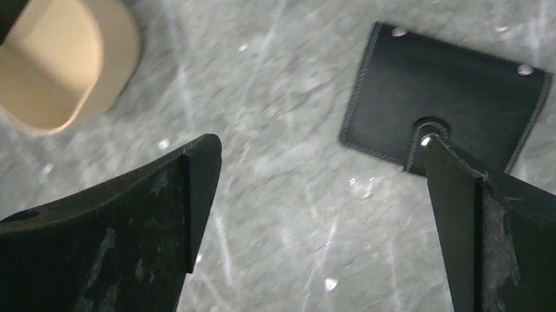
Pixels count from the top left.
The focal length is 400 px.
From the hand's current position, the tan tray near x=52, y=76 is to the left.
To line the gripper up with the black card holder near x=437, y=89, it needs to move 2.5 inches to the right.
